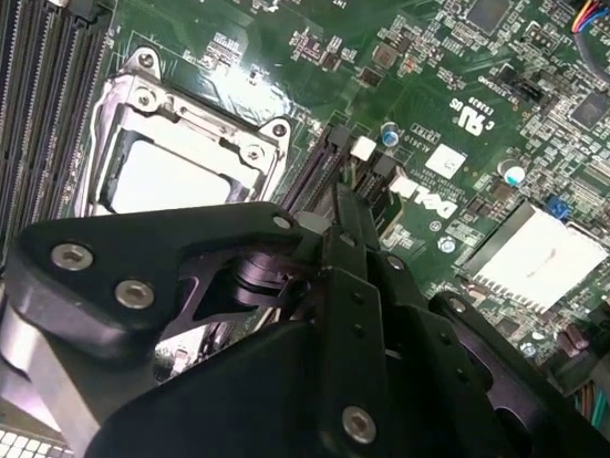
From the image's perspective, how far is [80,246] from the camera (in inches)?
3.04

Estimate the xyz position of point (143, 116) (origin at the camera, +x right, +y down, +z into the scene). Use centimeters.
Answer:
(-6.3, -4.4, 17.1)

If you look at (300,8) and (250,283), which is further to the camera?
(300,8)

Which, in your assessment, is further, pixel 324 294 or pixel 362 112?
pixel 362 112

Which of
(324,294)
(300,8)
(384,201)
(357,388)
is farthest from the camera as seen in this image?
(384,201)

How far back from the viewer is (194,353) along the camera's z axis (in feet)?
0.819

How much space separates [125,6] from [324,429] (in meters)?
0.157

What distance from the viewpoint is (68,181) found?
0.194 m

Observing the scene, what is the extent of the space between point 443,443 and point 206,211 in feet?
0.229

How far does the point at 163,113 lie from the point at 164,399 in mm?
134

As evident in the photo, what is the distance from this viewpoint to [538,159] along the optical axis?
0.180 m

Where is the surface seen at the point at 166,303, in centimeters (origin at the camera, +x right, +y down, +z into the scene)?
(-2.4, 1.3, 7.5)

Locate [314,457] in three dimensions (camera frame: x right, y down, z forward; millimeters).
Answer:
(1, 32, 61)

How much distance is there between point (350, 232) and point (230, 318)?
0.150ft

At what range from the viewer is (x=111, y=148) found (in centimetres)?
18.0

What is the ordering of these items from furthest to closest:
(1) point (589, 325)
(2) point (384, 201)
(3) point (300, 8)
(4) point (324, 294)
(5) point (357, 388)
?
(1) point (589, 325) → (2) point (384, 201) → (3) point (300, 8) → (4) point (324, 294) → (5) point (357, 388)

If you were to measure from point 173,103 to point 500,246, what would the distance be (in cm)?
15.1

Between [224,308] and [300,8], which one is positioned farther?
[300,8]

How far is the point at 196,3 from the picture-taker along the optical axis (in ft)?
0.506

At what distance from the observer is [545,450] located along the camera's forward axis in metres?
0.090

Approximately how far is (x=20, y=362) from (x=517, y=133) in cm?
17.8

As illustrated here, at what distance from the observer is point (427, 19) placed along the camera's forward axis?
6.05 inches

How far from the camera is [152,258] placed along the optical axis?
0.082 metres
